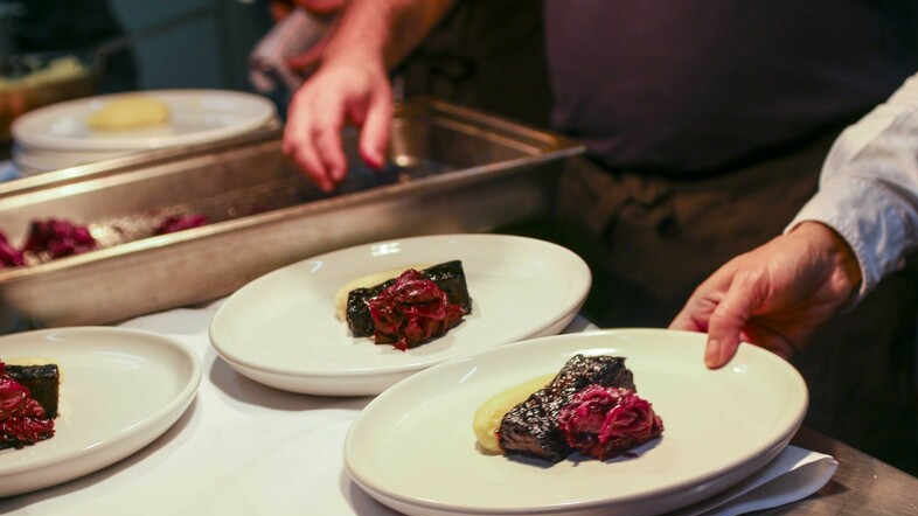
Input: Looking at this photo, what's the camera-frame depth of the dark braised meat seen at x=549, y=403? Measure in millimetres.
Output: 910
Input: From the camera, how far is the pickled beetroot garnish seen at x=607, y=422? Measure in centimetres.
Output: 88.3
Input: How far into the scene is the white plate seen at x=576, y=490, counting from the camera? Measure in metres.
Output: 0.864
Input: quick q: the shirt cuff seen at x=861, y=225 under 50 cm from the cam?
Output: no
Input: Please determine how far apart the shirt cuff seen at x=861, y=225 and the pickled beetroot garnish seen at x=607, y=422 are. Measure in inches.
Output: 12.8
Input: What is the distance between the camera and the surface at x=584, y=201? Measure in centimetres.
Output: 150.6
